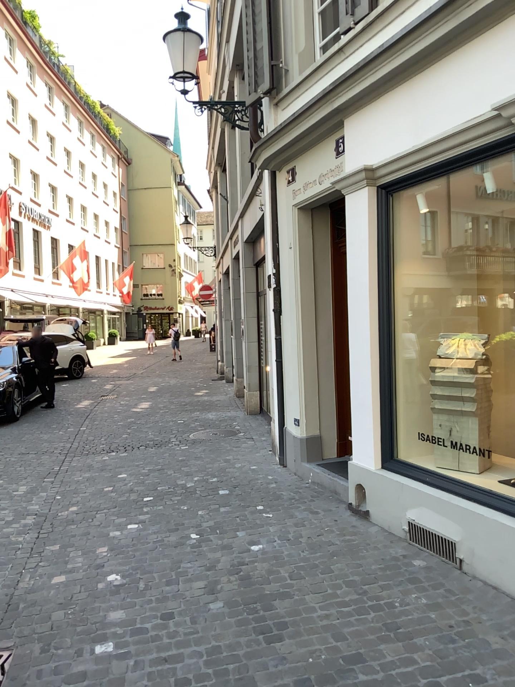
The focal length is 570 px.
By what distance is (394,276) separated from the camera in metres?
4.46

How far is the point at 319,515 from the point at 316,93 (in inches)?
133

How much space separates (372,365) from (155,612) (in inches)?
93.3

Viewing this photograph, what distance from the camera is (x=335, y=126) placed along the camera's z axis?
15.3 feet

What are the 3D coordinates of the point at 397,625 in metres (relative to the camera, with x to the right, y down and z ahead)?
(0.71, 1.46, 2.95)

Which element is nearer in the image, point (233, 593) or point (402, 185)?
point (233, 593)

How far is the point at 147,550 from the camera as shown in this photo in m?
4.12

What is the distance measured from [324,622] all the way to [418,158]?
2902 millimetres

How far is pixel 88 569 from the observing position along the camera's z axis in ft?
12.7

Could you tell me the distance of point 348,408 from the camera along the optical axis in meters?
4.86

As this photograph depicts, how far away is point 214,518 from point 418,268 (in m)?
2.58

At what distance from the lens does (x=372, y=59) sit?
3932mm

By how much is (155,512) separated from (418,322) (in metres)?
2.72

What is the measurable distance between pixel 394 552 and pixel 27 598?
235cm

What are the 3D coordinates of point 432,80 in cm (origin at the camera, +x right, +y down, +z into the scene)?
(111, -167, 365)

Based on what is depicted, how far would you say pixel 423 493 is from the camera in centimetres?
387

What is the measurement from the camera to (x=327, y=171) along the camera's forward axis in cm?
489

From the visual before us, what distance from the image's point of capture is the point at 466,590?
3.24m

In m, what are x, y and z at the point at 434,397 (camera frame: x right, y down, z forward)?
(1.30, 0.41, 4.23)

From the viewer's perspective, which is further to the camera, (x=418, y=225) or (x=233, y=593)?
(x=418, y=225)
